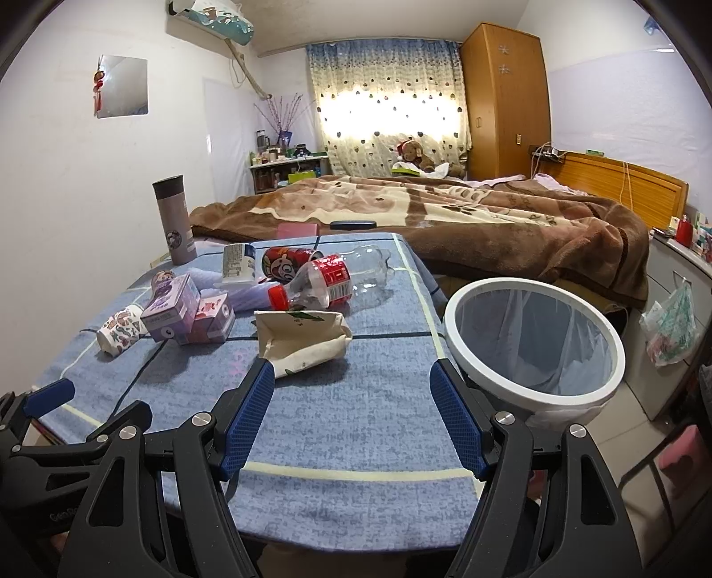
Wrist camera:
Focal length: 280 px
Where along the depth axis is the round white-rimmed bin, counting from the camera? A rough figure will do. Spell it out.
Thirty-five centimetres.
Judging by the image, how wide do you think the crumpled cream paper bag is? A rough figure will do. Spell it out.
Five centimetres.
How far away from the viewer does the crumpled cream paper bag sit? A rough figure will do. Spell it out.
Twenty-five centimetres.
